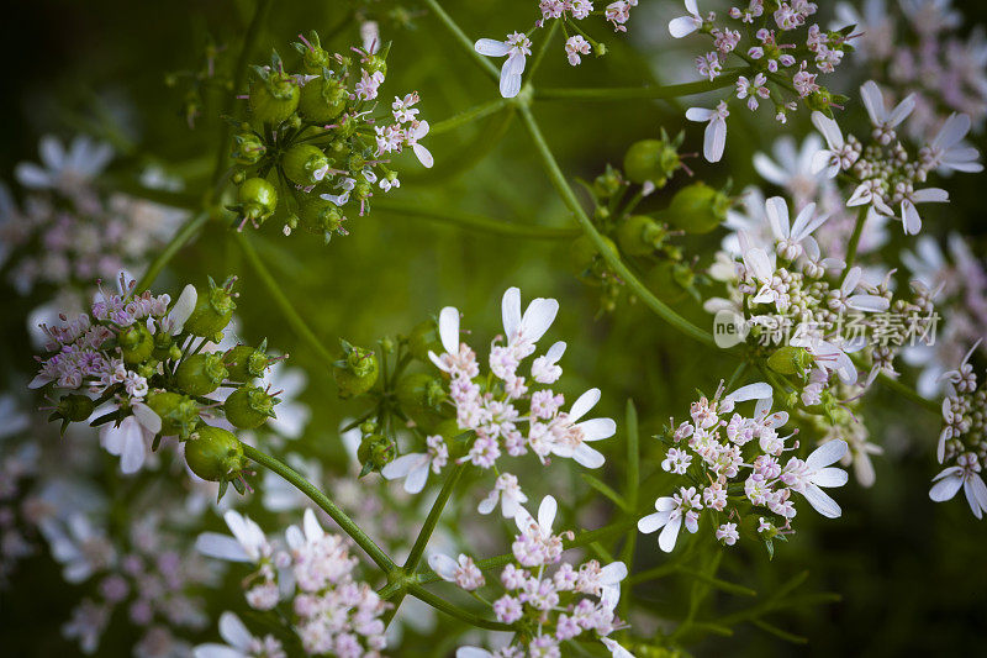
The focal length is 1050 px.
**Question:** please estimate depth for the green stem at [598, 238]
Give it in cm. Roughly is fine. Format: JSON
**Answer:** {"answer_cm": 7}

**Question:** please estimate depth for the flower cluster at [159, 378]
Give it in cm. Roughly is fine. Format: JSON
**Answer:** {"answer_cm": 7}

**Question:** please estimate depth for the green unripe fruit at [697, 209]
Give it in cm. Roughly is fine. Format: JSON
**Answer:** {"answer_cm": 7}

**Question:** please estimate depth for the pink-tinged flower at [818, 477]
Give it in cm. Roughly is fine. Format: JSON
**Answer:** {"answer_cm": 7}

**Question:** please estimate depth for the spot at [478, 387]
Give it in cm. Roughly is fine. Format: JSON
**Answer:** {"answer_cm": 7}

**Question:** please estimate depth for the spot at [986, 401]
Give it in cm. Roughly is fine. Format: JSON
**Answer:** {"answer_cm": 8}

